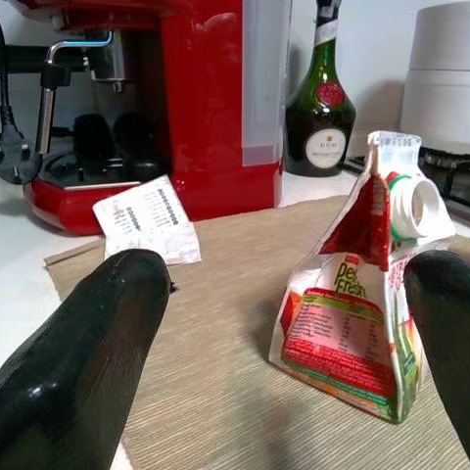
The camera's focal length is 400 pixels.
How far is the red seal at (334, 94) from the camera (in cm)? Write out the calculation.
Physical size: about 3.8 cm
Opposite edges: (316, 94), (344, 94)
Apparent size = 344 - 316 = 28 px
Distance from the camera = focal length * physical size / apparent size = 400 * 3.8 / 28 = 54.3 cm
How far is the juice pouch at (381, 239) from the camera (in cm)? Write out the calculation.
Physical size: about 13.0 cm
Opposite edges: (335, 395), (413, 136)
Apparent size = sqrt((413 - 335)^2 + (395 - 136)^2) = 270 px
Distance from the camera = focal length * physical size / apparent size = 400 * 13.0 / 270 = 19.3 cm
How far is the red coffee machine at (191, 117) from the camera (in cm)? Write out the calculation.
Physical size: about 22.8 cm
Opposite edges: (39, 117), (282, 117)
Apparent size = 282 - 39 = 243 px
Distance from the camera = focal length * physical size / apparent size = 400 * 22.8 / 243 = 37.5 cm
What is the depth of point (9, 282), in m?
0.29
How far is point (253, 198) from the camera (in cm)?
41.9
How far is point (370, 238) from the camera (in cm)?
16.7
